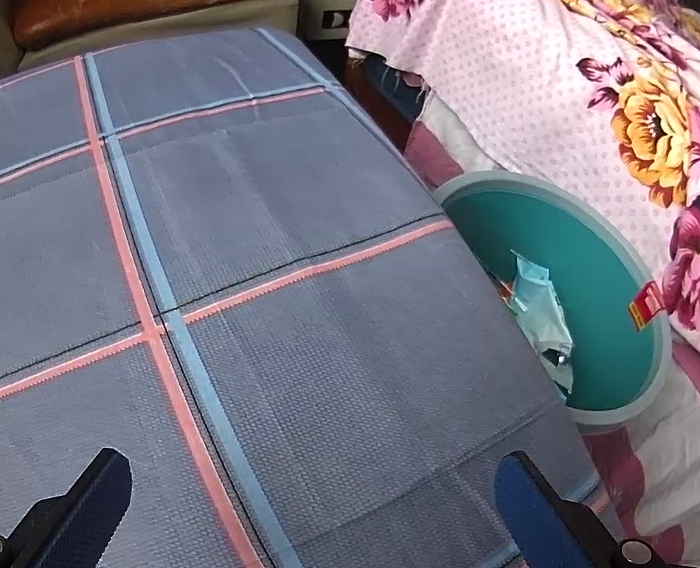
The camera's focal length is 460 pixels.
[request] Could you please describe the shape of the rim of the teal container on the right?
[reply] The rim is round.
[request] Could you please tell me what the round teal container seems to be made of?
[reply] It seems to be made of plastic.
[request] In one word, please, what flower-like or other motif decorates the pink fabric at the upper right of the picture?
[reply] Flowers
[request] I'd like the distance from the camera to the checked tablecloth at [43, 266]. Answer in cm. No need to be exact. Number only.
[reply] 19
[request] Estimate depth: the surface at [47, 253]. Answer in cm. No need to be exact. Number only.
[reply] 20
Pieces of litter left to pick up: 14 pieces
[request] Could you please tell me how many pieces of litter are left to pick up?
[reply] There are 14 pieces of litter left to pick up.
